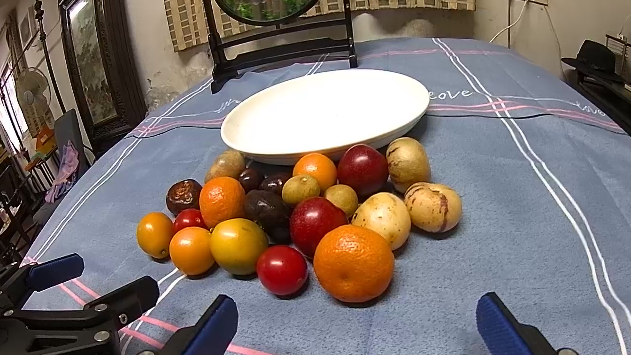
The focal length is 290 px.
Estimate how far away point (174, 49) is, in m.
1.087
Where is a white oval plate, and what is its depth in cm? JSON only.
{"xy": [328, 111], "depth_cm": 37.0}
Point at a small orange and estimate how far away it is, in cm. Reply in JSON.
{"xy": [221, 196], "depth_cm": 20.2}
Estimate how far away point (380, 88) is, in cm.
39.1
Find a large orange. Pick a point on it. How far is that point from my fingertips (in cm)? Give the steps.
Where the fingertips would meet: pixel (359, 294), depth ~ 12.9 cm
Large orange: pixel (355, 262), depth ~ 14.7 cm
Ahead = object depth - fingertip depth = 14.7 - 12.9 = 1.8 cm
Right of the fingertips ~ -0.2 cm
Down from the fingertips ~ -1.2 cm
Total distance = sqrt(ahead**2 + right**2 + down**2) = sqrt(1.8**2 + (-0.2)**2 + (-1.2)**2) = 2.2 cm
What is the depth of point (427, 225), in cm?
18.8
